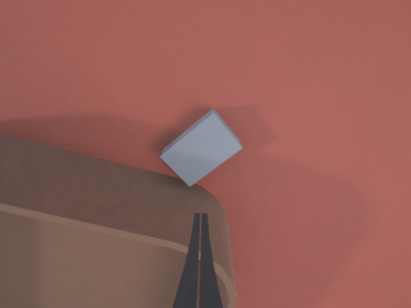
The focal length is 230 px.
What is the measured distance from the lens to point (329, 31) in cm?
15.5

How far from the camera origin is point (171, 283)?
0.808 ft

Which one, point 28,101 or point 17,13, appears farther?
point 28,101

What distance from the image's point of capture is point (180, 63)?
0.536ft

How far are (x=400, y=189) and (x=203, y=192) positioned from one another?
17.6 cm

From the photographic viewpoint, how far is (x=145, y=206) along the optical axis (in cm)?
15.2

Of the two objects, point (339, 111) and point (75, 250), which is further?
point (75, 250)

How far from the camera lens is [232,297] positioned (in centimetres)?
14.9

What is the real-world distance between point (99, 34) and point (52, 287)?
0.267m

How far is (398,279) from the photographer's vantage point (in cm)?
24.4

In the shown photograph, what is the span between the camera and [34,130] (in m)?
0.184

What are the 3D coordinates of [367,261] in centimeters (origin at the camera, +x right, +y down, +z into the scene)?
(16.9, 11.3, 23.5)

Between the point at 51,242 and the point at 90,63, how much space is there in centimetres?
18.1

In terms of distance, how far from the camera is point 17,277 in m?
0.245

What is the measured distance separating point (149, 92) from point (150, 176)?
68 mm

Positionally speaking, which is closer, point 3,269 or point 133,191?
point 133,191

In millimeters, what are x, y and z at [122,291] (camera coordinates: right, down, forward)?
(-92, 153, 251)
